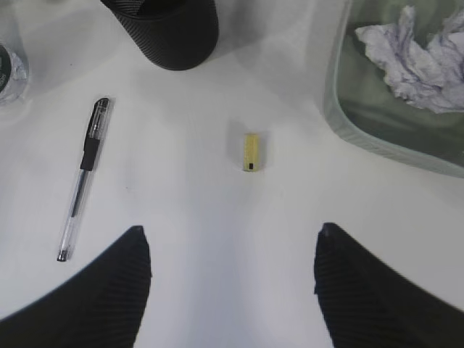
fingers closest to the pale yellow eraser located at (251, 151) or the crumpled waste paper located at (420, 59): pale yellow eraser
lateral move to align with the sage-green basket located at (391, 123) (inches): right 5.8
the sage-green basket located at (391, 123) offset from the fingertips along pointing direction (inches): 7.9
